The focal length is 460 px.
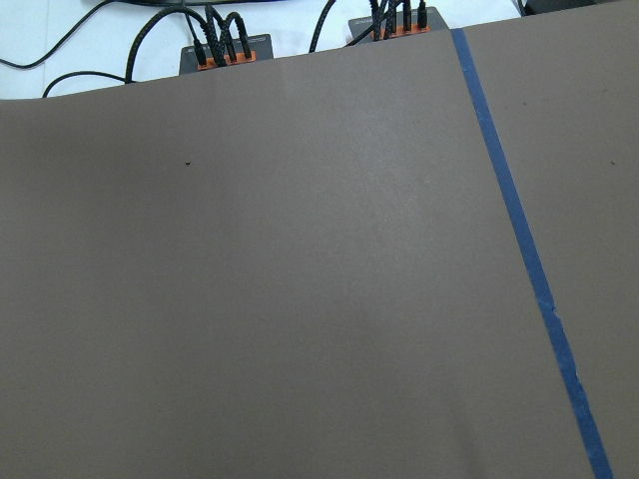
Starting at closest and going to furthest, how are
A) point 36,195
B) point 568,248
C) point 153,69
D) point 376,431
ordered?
point 376,431
point 568,248
point 36,195
point 153,69

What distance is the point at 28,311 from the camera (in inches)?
11.73

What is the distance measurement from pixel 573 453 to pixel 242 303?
0.690ft

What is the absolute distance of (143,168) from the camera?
33.3cm

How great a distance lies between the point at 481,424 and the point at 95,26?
1.785 feet

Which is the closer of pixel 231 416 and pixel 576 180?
pixel 231 416

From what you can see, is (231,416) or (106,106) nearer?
(231,416)

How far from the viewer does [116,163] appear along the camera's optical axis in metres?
0.34

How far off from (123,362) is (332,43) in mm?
360

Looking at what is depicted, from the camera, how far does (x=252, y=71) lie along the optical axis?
359 mm

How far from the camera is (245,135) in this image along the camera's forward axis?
33.9 cm

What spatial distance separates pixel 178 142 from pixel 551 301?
277 millimetres

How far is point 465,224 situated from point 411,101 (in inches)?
4.06

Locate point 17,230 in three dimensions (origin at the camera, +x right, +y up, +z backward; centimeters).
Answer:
(-21.0, 0.6, -31.9)

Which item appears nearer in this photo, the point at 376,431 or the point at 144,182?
the point at 376,431

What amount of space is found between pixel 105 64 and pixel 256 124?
0.832ft

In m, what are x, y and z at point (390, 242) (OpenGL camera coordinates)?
(0.046, -0.003, -0.305)

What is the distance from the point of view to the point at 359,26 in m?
0.47

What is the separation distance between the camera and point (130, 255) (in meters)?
0.31

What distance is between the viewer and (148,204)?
323 millimetres

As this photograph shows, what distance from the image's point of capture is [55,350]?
289mm

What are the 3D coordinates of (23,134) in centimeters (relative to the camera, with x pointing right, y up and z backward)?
(-22.3, 7.8, -34.5)

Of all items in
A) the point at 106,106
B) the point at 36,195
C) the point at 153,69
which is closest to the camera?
the point at 36,195
